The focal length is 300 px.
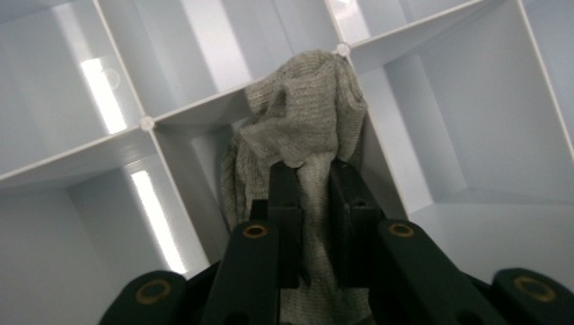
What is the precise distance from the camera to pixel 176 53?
13.0 cm

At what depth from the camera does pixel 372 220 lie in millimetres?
68

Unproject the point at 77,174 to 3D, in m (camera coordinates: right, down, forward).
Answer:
(-0.075, 0.004, 0.105)

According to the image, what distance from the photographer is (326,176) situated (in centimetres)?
8.2

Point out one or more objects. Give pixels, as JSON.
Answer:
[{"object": "grey knitted cloth", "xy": [305, 129]}]

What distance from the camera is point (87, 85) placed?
12.6 cm

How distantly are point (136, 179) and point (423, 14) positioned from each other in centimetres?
15.5

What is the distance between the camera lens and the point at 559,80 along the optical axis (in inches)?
5.69

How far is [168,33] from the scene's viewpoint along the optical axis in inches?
5.10

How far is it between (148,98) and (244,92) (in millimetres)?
72

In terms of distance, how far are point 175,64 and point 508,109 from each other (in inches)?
5.35

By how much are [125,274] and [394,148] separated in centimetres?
13.6

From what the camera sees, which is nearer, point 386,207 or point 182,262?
point 386,207

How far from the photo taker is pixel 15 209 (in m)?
0.10

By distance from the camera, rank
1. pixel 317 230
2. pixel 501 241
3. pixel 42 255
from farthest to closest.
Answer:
pixel 501 241
pixel 42 255
pixel 317 230

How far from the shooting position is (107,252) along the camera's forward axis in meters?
0.13

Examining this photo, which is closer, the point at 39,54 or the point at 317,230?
the point at 317,230

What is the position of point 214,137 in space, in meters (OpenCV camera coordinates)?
(-0.032, -0.011, 0.131)
